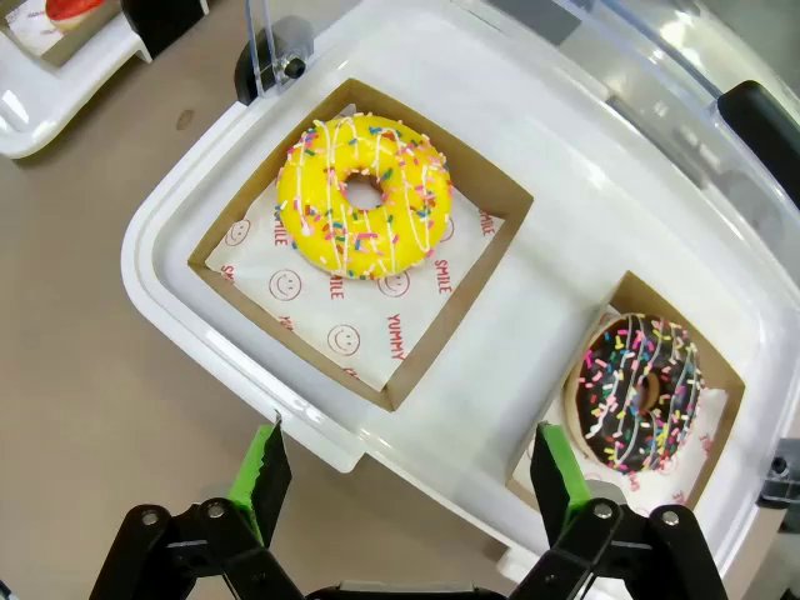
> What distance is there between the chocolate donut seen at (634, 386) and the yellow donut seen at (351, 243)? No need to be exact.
Roughly 17 centimeters.
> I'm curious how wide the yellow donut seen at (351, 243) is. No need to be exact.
Roughly 9 centimeters.
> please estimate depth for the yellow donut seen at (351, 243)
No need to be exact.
Roughly 22 centimeters.
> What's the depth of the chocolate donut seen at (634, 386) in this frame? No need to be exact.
Roughly 22 centimeters.
